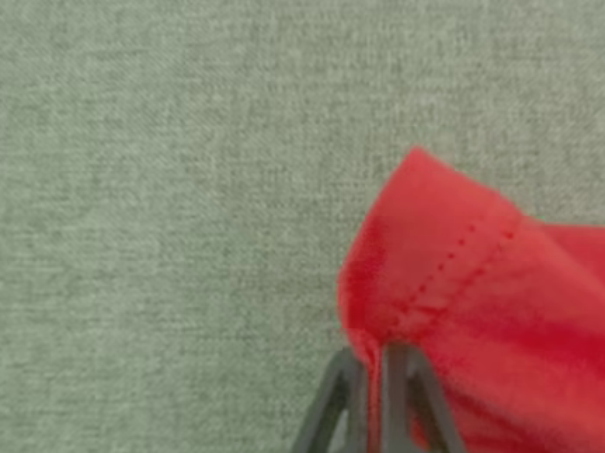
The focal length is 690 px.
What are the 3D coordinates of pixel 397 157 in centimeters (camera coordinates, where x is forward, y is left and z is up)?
(12.4, -1.7, 1.2)

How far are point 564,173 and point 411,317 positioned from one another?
0.04 m

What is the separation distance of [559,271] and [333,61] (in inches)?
2.31

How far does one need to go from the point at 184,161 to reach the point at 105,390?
43 millimetres

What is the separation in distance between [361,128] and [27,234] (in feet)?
0.21

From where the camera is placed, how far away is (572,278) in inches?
4.27

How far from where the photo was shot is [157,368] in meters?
0.11

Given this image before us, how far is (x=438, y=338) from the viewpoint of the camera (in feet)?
0.36

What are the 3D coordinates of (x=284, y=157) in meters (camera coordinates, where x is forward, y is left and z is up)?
(0.127, 0.003, 0.012)

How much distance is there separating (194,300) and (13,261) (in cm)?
3.4

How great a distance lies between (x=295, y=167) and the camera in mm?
126

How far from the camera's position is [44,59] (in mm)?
143

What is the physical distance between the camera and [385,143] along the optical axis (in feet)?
0.41

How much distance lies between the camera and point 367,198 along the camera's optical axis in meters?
0.12

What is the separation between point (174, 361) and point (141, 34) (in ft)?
0.22

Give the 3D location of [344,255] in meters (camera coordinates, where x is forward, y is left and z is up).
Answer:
(0.117, -0.007, -0.005)

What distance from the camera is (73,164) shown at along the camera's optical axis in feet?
0.43

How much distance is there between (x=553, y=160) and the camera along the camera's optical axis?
0.12 meters

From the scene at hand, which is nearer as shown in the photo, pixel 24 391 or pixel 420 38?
pixel 24 391

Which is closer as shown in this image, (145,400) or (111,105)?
(145,400)
